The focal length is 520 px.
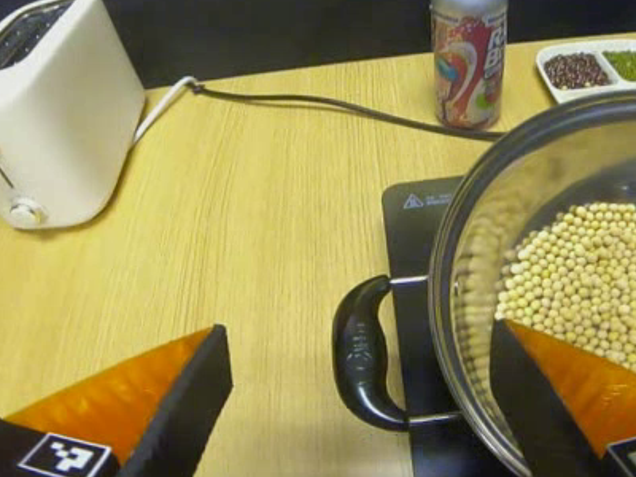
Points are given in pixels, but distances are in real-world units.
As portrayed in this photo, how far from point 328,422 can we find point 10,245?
34.2 cm

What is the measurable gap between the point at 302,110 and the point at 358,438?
13.94 inches

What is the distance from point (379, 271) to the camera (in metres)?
0.360

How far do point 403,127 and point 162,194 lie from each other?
23.1 cm

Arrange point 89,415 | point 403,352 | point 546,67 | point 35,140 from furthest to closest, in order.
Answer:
point 546,67 > point 35,140 > point 403,352 > point 89,415

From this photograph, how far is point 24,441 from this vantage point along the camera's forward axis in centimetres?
8.2

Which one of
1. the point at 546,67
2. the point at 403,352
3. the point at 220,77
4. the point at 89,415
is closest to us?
the point at 89,415

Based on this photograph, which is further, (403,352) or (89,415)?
(403,352)

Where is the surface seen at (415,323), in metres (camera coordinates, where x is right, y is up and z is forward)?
(0.052, -0.054, 0.272)

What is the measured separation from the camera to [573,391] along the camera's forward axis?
0.361ft

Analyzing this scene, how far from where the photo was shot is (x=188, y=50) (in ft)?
1.981

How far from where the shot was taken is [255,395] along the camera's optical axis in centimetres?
31.4

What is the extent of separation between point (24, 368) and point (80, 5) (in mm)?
370

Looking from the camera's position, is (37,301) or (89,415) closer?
(89,415)

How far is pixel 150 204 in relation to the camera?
0.439m

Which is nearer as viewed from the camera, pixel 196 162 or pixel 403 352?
pixel 403 352

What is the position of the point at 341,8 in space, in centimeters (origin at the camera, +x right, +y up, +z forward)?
(2.5, 31.8, 56.4)

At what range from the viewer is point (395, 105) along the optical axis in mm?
473

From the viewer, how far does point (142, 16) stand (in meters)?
0.561

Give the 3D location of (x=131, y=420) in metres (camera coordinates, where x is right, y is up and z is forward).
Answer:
(-0.042, -0.049, 0.105)

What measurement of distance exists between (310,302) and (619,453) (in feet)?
0.929

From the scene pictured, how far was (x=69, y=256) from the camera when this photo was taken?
1.350 feet

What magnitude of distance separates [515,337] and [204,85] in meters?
0.504
